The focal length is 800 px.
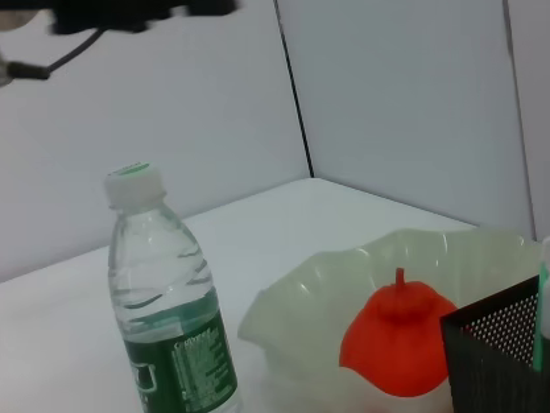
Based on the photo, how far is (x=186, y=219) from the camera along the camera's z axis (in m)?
0.956

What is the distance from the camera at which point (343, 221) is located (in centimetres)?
83.6

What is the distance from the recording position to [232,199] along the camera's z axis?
985 millimetres

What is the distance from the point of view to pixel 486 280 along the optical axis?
56.6 centimetres

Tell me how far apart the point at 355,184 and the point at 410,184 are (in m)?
0.117

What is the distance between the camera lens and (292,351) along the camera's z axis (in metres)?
0.536

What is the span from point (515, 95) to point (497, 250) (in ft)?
0.470

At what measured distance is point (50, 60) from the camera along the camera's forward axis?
0.864m

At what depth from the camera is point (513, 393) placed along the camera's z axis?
1.043ft

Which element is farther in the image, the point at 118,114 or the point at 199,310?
the point at 118,114

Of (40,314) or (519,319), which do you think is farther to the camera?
(40,314)

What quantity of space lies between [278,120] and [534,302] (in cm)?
63.9

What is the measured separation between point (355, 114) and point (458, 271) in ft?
1.084

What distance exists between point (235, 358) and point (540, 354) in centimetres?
27.6

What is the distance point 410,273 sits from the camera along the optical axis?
1.968 ft

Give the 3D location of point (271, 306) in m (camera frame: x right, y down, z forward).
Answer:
(-0.003, 0.069, 0.555)

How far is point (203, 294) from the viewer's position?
0.475 metres

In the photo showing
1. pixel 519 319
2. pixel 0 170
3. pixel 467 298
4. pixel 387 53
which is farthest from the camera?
pixel 0 170

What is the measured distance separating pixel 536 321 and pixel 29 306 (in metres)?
0.553

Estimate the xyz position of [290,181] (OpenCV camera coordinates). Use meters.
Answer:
(0.020, -0.032, 1.013)

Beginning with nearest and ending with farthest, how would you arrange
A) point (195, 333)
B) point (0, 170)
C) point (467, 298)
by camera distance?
point (195, 333) < point (467, 298) < point (0, 170)

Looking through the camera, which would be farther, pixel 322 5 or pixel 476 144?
pixel 322 5

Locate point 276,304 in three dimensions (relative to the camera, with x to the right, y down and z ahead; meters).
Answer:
(0.001, 0.068, 0.562)
